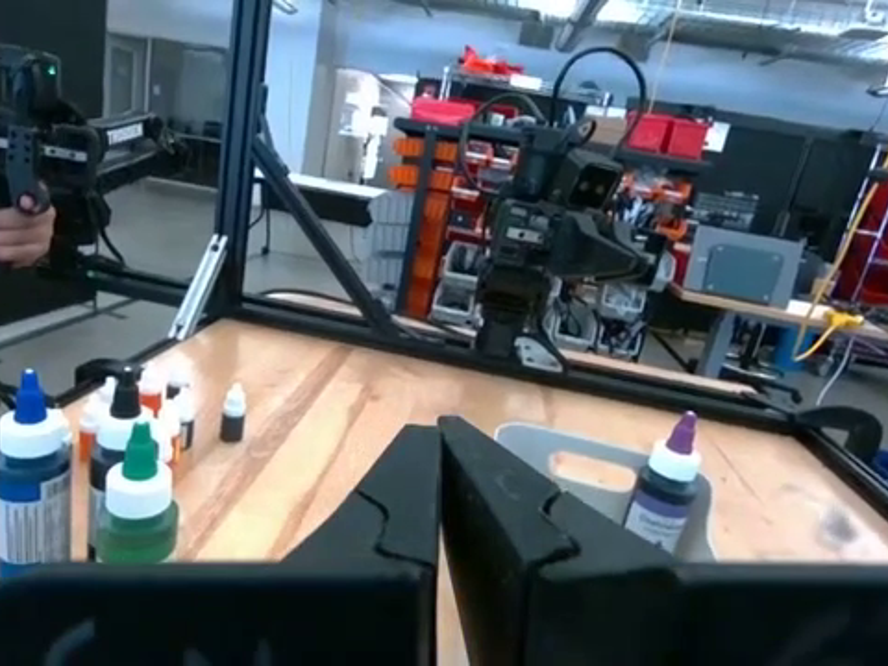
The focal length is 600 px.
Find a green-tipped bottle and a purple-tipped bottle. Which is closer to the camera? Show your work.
Green-tipped bottle: pixel (139, 517), depth ≈ 25.3 cm
Purple-tipped bottle: pixel (661, 500), depth ≈ 36.2 cm
Compare the depths: 25.3 < 36.2
Answer: green-tipped bottle
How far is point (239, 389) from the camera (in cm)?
48.7
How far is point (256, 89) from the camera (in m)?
0.709
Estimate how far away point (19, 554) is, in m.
0.293
